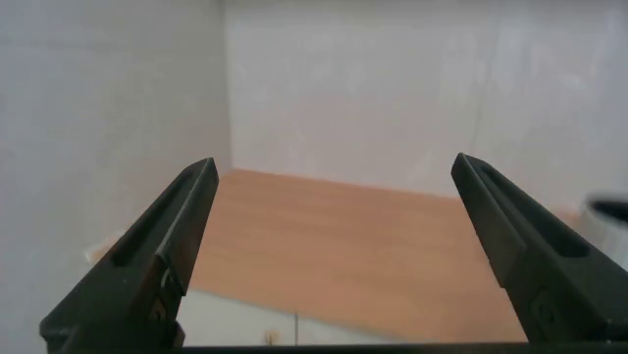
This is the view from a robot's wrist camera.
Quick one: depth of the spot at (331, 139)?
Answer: Approximately 104.3 centimetres.
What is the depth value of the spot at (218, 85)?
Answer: Approximately 102.1 centimetres.
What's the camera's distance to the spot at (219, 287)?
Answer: Approximately 56.2 centimetres.
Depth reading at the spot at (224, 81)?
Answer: Approximately 104.6 centimetres.
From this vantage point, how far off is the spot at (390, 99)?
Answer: Approximately 95.1 centimetres.
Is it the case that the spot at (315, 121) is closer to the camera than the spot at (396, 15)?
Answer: No.
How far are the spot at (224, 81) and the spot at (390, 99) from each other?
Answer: Approximately 53.7 centimetres.
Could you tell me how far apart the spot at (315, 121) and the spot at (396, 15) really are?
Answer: Approximately 38.1 centimetres.
